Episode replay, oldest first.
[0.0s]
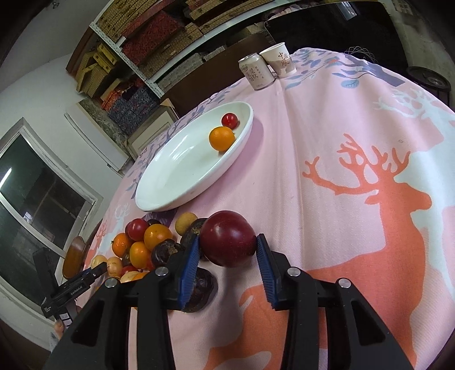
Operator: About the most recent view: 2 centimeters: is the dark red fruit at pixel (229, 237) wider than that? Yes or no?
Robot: yes
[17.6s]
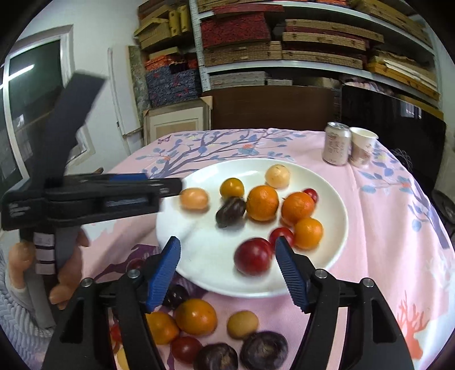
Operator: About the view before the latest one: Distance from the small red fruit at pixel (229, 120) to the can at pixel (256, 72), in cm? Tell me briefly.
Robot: Roughly 18.8 centimeters in a straight line.
